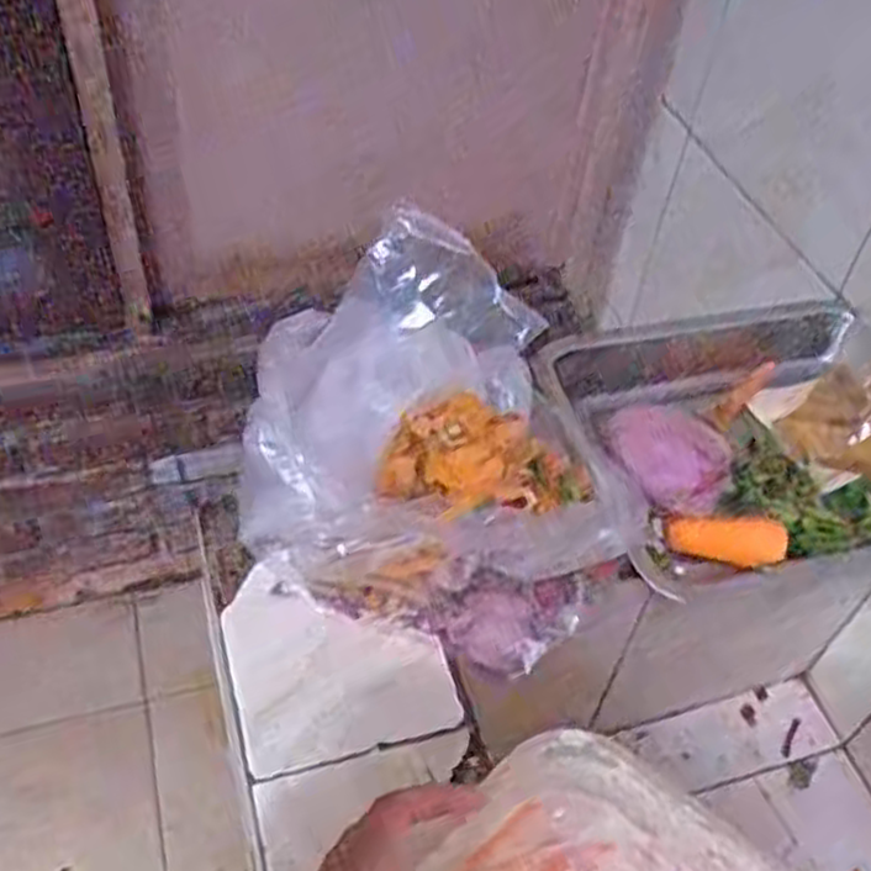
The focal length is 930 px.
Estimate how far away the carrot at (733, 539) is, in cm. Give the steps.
Edges: (666, 541), (788, 541)
Real size ≈ 8.3 cm
Size in pixels = 788 - 666 = 122 px
Depth = focal length * real size / size in pixels = 930 * 8.3 / 122 = 63.3 cm
